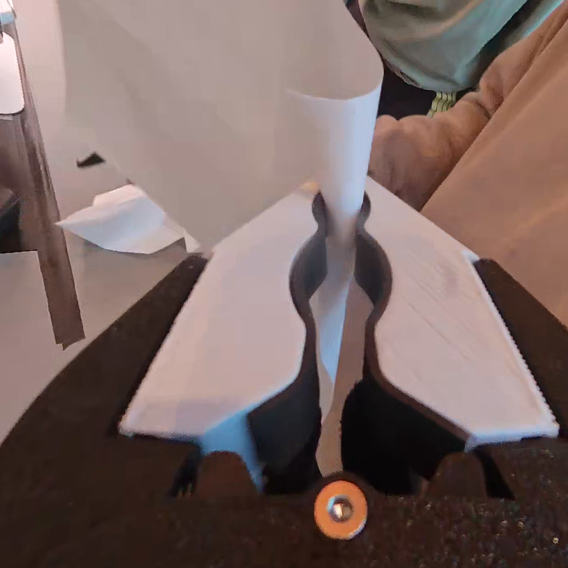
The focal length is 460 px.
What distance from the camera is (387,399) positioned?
7.2 centimetres

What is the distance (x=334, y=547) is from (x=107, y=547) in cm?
2.4

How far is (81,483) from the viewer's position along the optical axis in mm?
67

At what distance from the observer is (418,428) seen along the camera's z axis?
0.070m

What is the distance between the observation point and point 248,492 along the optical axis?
0.061 m

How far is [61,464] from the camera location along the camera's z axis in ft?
0.227

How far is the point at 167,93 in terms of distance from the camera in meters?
0.148

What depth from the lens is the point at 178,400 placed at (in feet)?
0.244

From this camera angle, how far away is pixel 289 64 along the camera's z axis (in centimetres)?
11.1

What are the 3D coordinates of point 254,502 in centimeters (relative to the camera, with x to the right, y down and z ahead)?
(-0.3, 2.4, 5.8)

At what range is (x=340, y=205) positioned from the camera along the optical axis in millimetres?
117

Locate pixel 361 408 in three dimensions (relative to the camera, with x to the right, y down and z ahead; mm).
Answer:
(65, 94, 371)

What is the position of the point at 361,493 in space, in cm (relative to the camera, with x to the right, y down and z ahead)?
(1.0, 2.4, 5.8)
